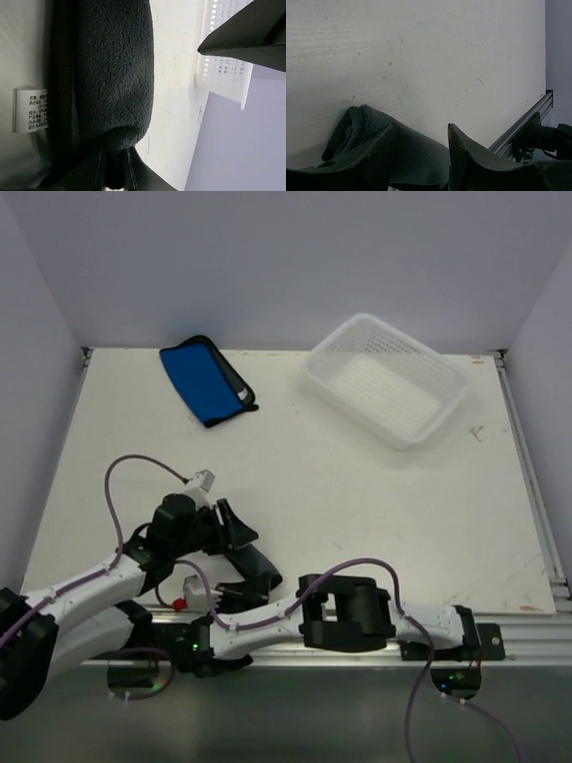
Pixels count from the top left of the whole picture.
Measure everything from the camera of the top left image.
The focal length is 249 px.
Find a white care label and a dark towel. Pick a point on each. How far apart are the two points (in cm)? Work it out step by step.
White care label: at (31, 110), depth ≈ 12.2 cm
Dark towel: at (115, 58), depth ≈ 11.8 cm
Offset in the image plane ≈ 4.8 cm
Depth offset = 12.2 - 11.8 = 0.4 cm
Distance = √(offset in the image plane² + depth offset²) = √(4.8² + 0.4²) = 4.8 cm
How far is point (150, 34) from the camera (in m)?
0.128
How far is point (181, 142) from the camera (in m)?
0.521
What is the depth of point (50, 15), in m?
0.122
